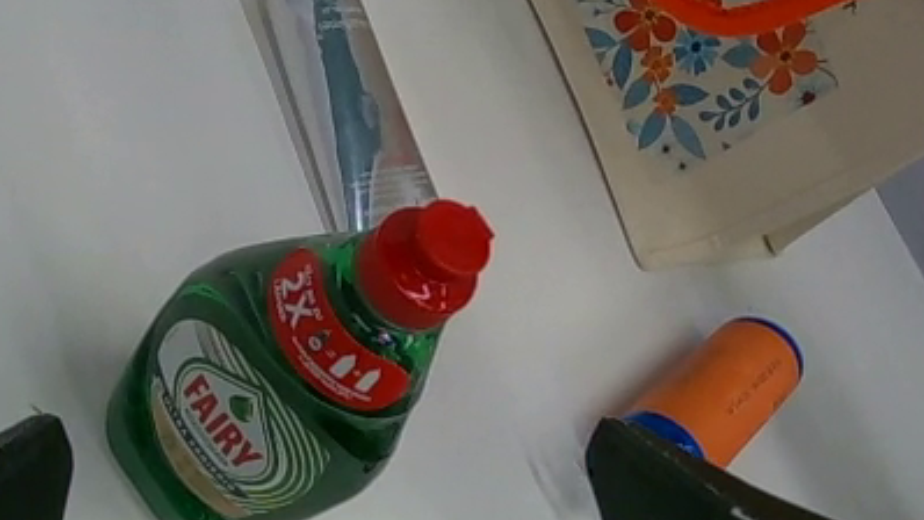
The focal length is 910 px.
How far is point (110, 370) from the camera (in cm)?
37.7
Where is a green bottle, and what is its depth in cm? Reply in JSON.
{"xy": [272, 391], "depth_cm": 26.3}
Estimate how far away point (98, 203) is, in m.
0.404
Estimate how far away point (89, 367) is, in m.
0.374
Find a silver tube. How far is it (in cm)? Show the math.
Location: (354, 100)
Edges: (280, 98), (382, 58)
Apparent size = √((382 − 280)² + (98 − 58)²) = 110 px
Physical size ≈ 5.7 cm
Depth = focal length × physical size / apparent size = 910 × 5.7 / 110 = 47.2 cm
